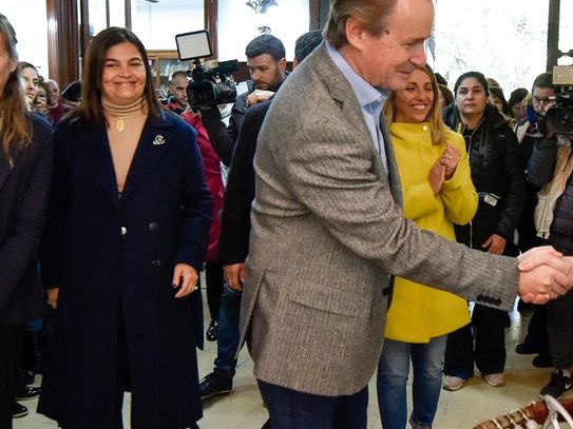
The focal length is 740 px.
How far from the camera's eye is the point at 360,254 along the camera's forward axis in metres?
1.42

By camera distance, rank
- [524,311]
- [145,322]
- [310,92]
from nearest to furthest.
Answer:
[310,92] < [145,322] < [524,311]

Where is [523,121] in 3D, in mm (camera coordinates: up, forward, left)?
(608, 4644, -1562)

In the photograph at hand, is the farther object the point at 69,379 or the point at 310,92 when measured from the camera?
the point at 69,379

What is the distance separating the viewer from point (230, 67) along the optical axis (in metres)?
3.17

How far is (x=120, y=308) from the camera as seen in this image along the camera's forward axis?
2060mm

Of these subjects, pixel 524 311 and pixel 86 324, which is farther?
pixel 524 311

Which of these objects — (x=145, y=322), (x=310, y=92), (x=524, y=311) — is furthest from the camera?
(x=524, y=311)

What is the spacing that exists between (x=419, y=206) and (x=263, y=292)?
0.78m

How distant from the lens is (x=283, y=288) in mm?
1492

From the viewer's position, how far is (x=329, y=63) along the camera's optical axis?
4.74ft

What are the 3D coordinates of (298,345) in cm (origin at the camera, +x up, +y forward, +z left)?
(-26, 149, -3)

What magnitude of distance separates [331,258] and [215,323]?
2.40 m

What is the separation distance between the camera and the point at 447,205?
2243 millimetres

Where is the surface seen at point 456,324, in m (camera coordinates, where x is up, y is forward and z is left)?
(-0.34, 2.26, -0.54)

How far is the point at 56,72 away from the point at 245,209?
486 cm

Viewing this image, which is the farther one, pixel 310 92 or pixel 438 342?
pixel 438 342

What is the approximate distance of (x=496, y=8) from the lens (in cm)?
1028

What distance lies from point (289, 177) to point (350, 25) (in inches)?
12.7

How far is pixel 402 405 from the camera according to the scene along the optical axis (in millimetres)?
2311

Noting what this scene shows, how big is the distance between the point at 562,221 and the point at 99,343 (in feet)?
6.43

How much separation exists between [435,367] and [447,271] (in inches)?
39.8

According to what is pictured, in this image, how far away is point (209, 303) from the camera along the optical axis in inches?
149
